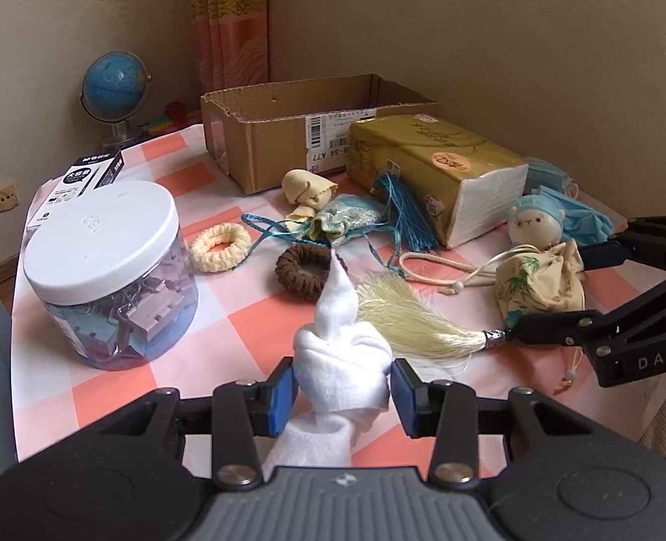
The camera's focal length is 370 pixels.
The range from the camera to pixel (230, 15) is 70 centimeters.
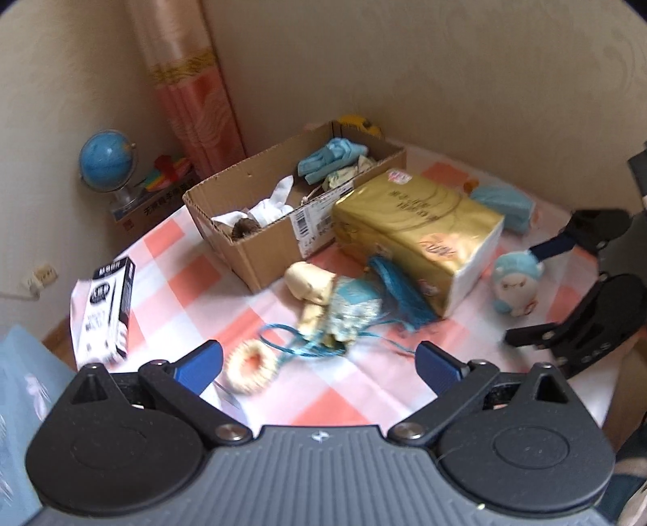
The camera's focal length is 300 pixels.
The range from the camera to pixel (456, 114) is 36 centimeters.
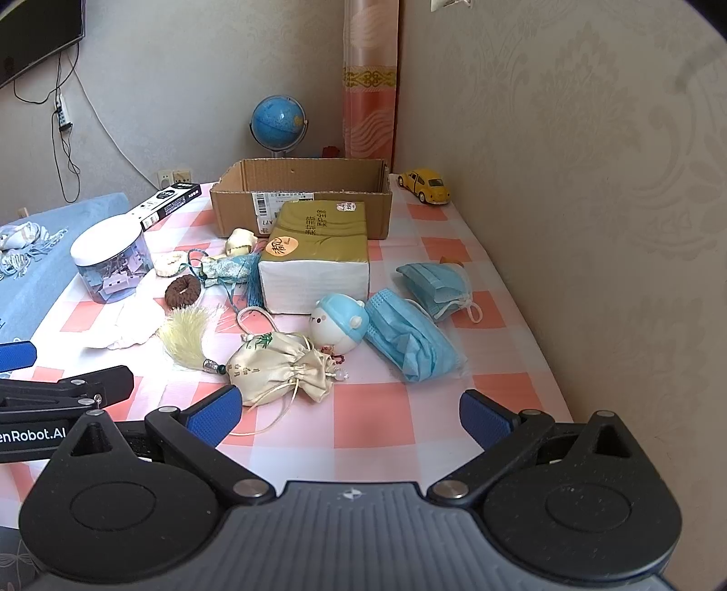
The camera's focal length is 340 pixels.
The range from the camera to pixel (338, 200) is 38 centimeters.
